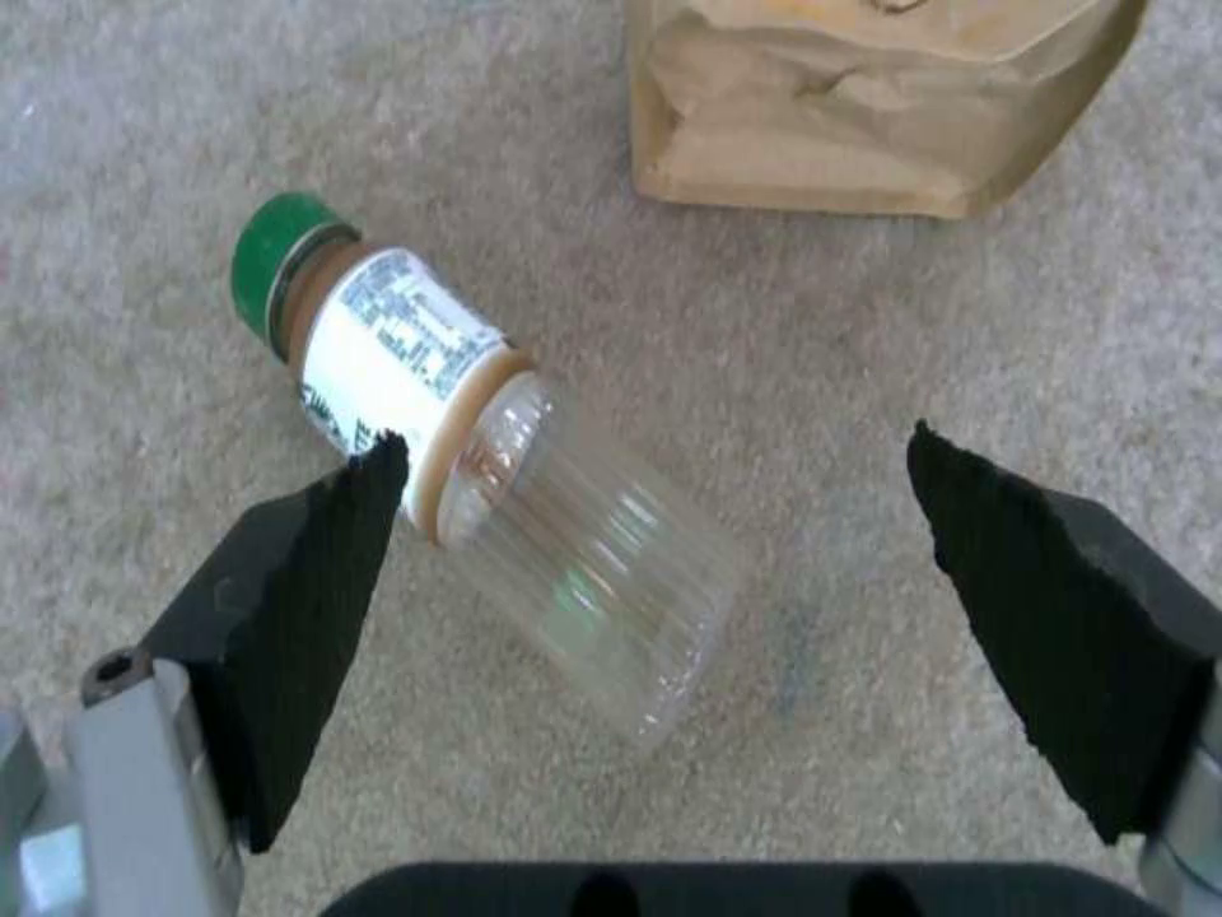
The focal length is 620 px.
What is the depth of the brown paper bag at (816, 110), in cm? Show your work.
Real span ≈ 13.7 cm
Edge pixels: (630, 110), (1083, 110)
Span in the image = 1083 - 630 = 453 px
Depth = focal length × real span / span in the image = 620 × 13.7 / 453 = 18.8 cm
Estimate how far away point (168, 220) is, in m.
0.24
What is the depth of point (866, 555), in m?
0.21
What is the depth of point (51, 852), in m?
0.07
